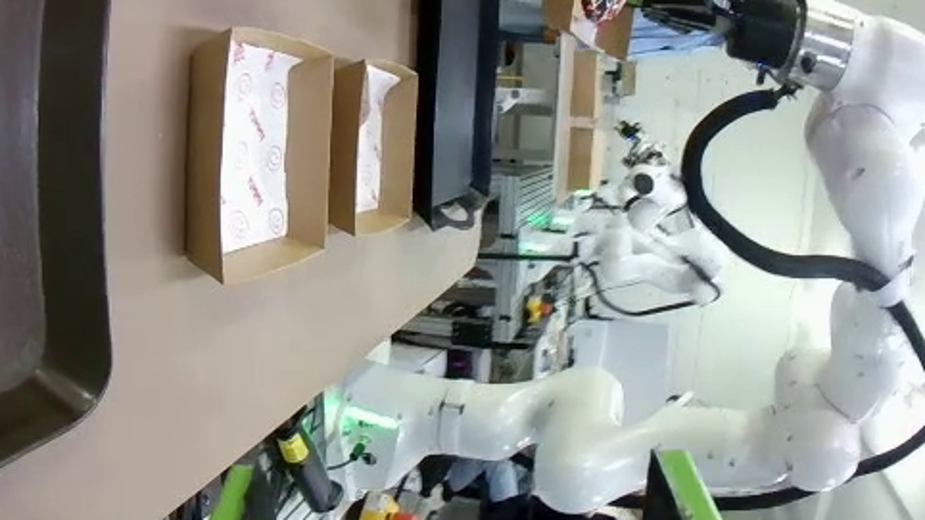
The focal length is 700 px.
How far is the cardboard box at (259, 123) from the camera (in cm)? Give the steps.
Real size ≈ 15.5 cm
Edges: (253, 276), (263, 31)
Size in the image = √((263 − 253)² + (276 − 31)²) = 245 px
Depth = focal length × real size / size in the image = 700 × 15.5 / 245 = 44.3 cm
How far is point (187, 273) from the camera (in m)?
0.377
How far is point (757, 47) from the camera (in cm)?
56.1
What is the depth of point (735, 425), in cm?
77.2
